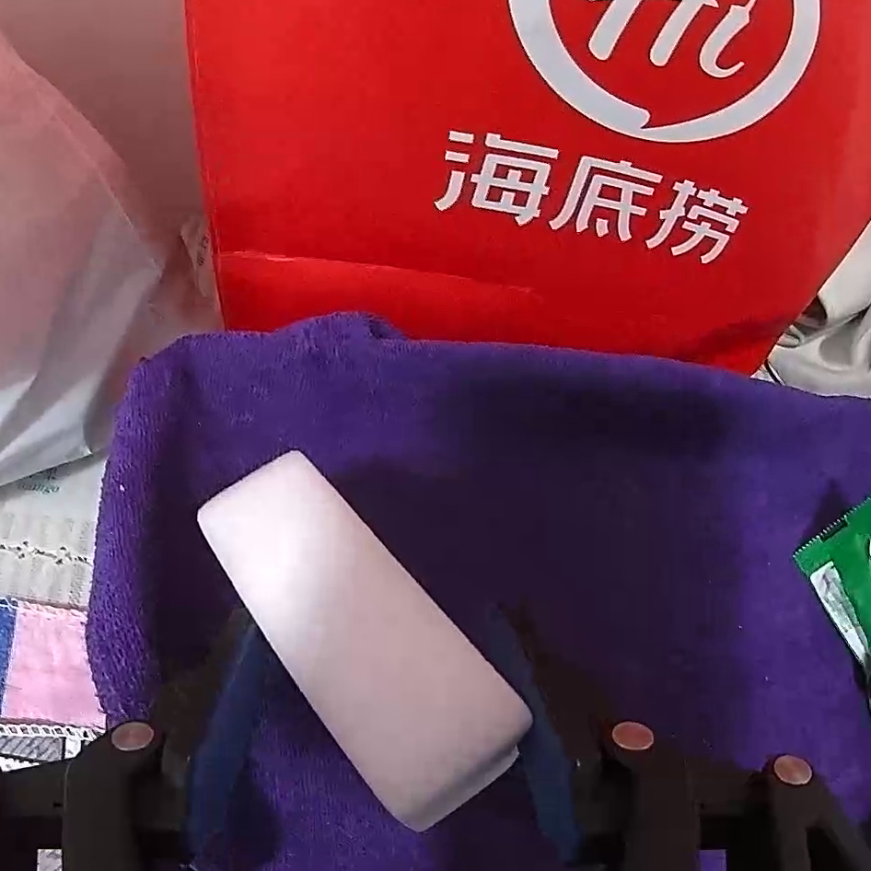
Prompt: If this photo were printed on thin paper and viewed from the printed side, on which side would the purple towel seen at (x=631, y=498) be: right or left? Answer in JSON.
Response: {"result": "right"}

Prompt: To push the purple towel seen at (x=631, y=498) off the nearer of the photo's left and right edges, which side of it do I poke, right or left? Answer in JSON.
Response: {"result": "left"}

